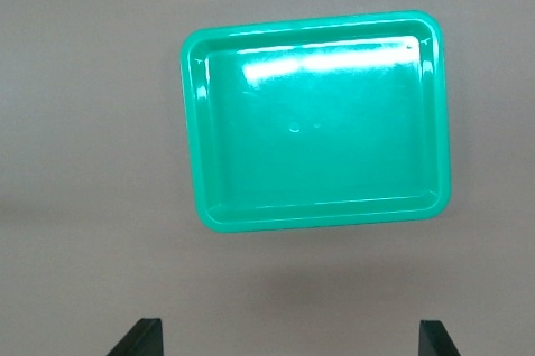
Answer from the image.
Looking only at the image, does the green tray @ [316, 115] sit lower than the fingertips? no
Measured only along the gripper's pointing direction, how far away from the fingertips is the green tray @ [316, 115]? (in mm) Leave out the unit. 426
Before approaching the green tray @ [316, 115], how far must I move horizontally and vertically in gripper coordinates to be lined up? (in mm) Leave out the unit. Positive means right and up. 6, 92
